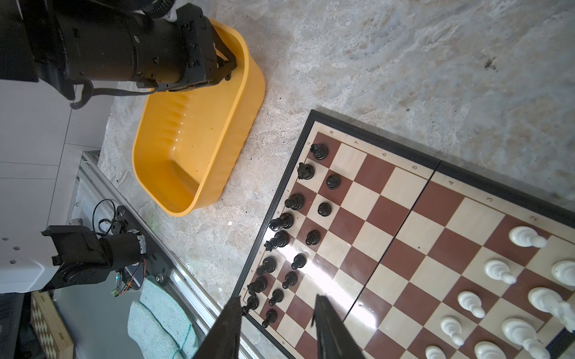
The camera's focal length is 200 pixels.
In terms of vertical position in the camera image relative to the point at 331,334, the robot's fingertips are further up.
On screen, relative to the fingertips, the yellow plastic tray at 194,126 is higher.
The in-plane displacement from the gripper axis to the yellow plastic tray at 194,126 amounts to 14 cm left and 3 cm up.
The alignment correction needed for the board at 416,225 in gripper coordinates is 14 cm right and 3 cm down.
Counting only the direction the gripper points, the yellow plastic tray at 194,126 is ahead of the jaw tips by 30 cm.
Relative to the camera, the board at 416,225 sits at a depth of 20 cm.
